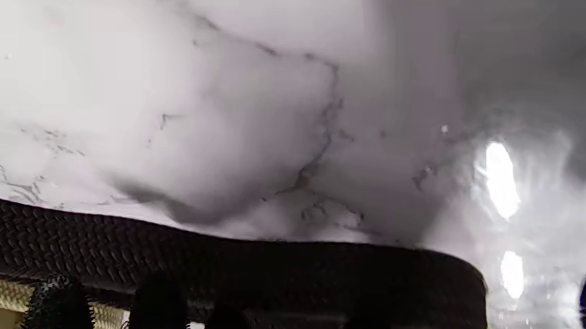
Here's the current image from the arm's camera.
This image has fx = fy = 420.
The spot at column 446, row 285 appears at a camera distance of 14.2cm.
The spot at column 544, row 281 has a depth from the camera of 19.4cm.
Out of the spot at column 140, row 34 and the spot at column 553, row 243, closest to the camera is the spot at column 140, row 34.
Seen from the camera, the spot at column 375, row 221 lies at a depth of 15.7cm.
